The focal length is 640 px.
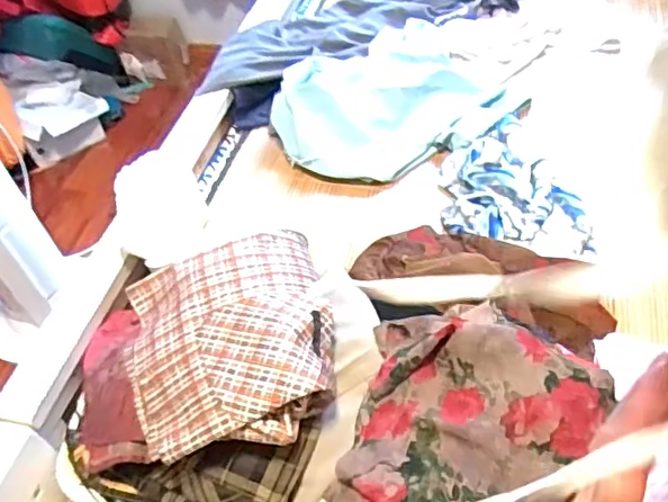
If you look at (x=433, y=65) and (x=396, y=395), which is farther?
(x=433, y=65)

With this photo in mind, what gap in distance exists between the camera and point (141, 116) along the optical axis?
208.9 cm

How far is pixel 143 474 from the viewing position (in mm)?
728

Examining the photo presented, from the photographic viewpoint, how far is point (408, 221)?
1000mm

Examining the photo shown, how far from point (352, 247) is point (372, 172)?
0.549 feet

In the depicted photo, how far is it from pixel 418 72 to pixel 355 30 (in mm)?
262

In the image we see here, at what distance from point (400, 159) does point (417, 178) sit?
47mm

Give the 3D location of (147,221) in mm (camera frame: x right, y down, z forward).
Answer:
(-270, -42, 974)

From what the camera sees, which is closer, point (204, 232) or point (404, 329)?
point (404, 329)

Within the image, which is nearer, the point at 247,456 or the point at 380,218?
the point at 247,456

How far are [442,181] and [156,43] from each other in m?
1.28

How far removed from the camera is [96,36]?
1.90 meters

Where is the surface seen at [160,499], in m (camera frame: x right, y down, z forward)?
(-0.192, 0.277, 0.717)

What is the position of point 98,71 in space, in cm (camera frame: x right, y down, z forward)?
(-67.2, -51.3, 196.4)

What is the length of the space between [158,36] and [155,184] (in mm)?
1135

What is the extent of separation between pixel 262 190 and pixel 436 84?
1.214ft

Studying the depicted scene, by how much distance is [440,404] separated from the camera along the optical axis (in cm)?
64.4

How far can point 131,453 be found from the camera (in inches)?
28.21

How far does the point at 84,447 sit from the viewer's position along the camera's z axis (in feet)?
2.53

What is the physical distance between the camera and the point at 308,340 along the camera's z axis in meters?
0.70

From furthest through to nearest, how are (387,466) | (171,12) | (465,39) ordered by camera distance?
(171,12), (465,39), (387,466)

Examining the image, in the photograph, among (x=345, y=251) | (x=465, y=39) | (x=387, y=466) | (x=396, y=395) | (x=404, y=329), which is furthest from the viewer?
(x=465, y=39)

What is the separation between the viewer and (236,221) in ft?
3.35
